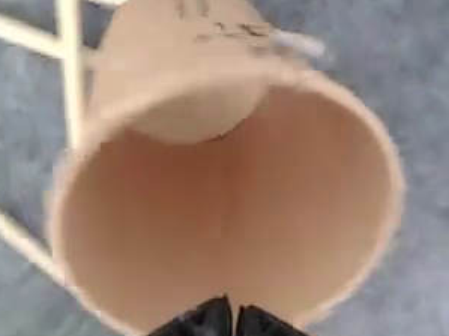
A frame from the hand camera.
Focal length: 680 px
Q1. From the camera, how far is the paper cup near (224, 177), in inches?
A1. 8.5in

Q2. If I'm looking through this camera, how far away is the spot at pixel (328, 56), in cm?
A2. 22.6cm

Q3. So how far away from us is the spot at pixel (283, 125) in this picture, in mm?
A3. 205mm

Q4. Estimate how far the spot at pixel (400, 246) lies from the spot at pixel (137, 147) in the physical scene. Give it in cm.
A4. 10.1cm

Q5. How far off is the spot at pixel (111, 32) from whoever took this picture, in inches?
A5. 7.9in

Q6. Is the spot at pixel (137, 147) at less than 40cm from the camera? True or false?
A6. true

